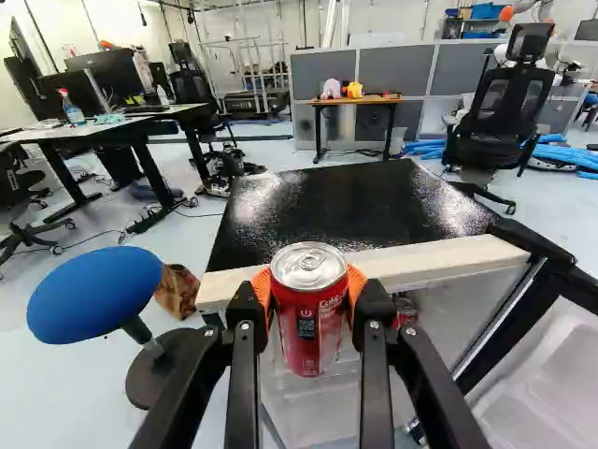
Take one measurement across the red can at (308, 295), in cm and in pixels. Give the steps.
Actual size ≈ 11.3 cm
Endpoints: (308, 242), (308, 376)
Size in pixels = 376 - 242 = 134 px
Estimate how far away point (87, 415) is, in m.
0.817
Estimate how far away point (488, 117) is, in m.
1.458
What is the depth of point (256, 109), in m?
5.055
